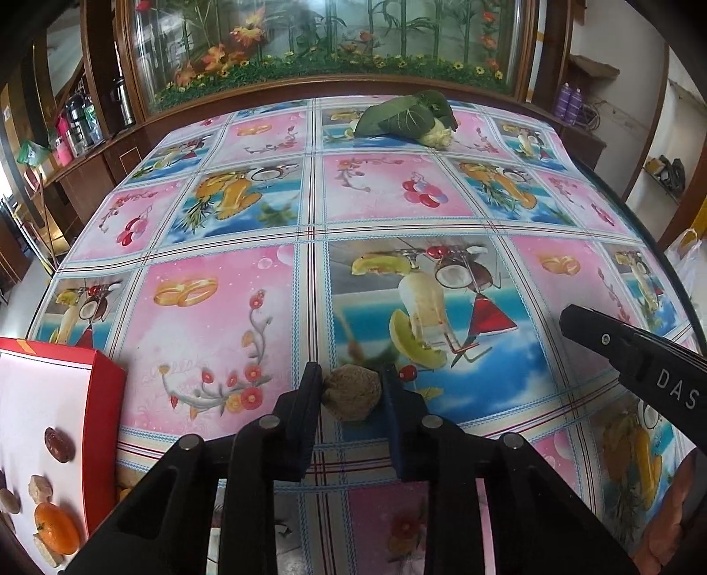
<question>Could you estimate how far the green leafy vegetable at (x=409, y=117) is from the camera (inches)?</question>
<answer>10.8 inches</answer>
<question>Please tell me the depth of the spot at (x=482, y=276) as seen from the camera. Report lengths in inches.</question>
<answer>6.6 inches</answer>
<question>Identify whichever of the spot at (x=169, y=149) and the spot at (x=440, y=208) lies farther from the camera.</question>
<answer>the spot at (x=169, y=149)</answer>
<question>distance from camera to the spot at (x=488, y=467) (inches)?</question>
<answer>2.5 inches</answer>
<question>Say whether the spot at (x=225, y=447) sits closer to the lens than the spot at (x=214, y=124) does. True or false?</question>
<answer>true</answer>
